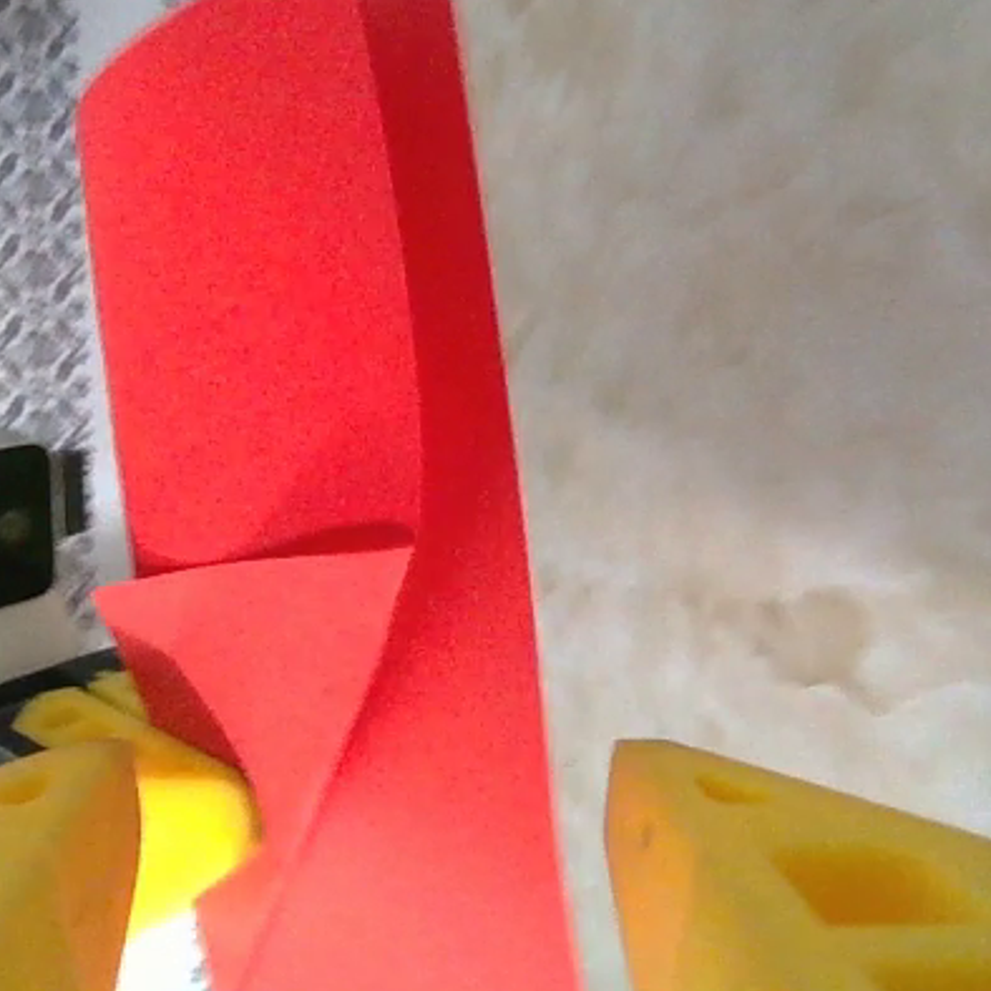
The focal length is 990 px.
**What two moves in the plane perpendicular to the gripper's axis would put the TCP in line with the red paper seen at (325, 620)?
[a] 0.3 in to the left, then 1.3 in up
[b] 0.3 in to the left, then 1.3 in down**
b

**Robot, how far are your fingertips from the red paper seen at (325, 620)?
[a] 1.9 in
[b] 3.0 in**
b

